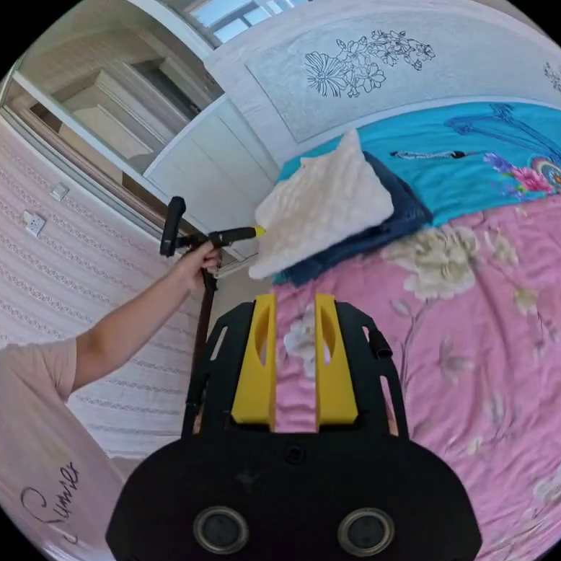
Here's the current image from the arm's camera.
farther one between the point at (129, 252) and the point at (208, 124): The point at (129, 252).
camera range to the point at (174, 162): 87.2 centimetres.
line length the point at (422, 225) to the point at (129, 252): 144.6 centimetres.
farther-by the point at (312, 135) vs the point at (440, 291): 38.1 centimetres.
